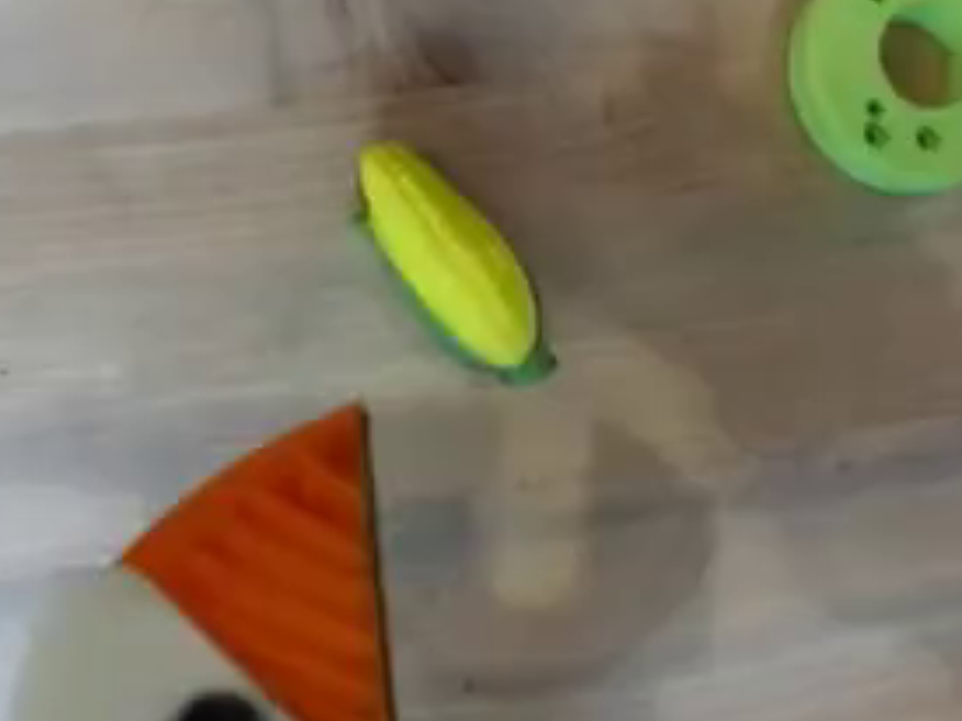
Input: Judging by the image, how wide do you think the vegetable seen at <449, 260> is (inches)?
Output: My estimate is 1.4 in.
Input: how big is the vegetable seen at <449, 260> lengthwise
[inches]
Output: 3.7 in or so.
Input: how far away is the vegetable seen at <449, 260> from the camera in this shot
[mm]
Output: I'd estimate 398 mm.
